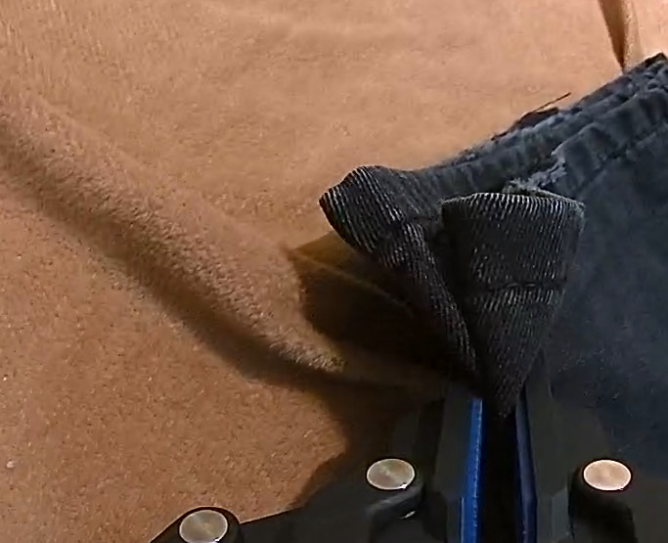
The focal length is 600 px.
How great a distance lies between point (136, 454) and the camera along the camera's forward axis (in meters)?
0.108

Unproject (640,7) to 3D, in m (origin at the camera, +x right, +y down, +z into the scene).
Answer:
(0.150, -0.133, 0.250)

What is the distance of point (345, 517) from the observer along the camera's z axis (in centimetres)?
7.5

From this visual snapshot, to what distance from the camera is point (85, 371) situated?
0.109 meters

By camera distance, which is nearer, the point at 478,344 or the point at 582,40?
the point at 478,344

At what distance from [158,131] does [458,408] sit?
3.49 inches

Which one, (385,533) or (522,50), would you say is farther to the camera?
(522,50)

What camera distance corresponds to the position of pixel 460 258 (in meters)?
0.114

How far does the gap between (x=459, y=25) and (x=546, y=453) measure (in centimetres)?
16.0

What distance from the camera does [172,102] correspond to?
13.6 centimetres

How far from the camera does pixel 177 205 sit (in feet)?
0.396

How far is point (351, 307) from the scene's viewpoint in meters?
0.133

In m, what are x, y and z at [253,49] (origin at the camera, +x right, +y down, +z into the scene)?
(-0.023, -0.058, 0.152)

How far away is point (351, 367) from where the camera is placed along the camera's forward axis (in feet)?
0.425

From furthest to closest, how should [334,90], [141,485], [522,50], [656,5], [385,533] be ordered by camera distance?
[656,5] > [522,50] > [334,90] > [141,485] > [385,533]

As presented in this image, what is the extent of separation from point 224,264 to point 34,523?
2.57 inches

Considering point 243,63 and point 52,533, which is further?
point 243,63

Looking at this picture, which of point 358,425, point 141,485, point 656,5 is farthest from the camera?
point 656,5

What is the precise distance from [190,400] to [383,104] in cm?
10.0

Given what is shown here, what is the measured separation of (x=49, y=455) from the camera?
0.329ft

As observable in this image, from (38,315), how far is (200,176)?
4.9 cm

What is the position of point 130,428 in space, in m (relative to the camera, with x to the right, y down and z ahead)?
(-0.041, 0.031, 0.109)

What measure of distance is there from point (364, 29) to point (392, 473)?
0.137 metres
